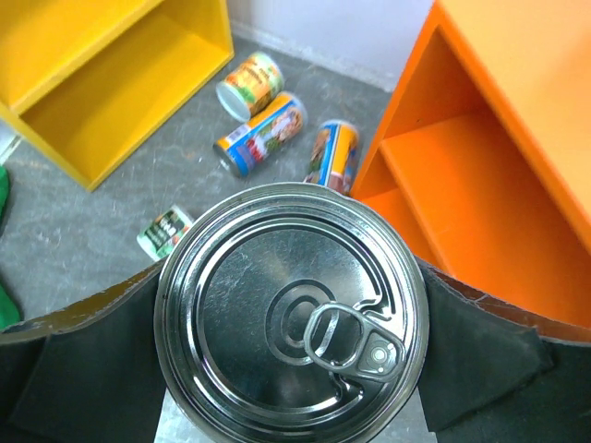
1. Order the spot at (464, 349) and the spot at (283, 218) by distance to the camera: which is closest?
spot at (464, 349)
2. Order the spot at (145, 162) and the spot at (513, 125) by distance to the camera: which is closest?
spot at (513, 125)
3. Order the spot at (215, 98) and the spot at (208, 286) by distance to the camera: which is closest?
spot at (208, 286)
4. Can you tell how far the spot at (474, 140) is from the camera? Use centimetres. Round it.
39
5. What distance is there between the spot at (208, 286) and the spot at (474, 140)? Use centimetres. Round it.
37
6. How much is the distance from the spot at (513, 125) to the spot at (283, 218)? Use centimetres. Round it.
18
